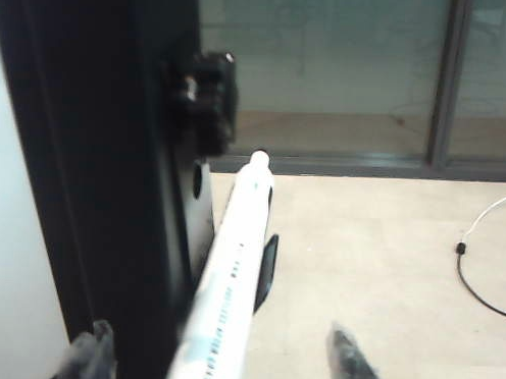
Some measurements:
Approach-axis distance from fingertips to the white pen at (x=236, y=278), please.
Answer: It's 0.9 in.
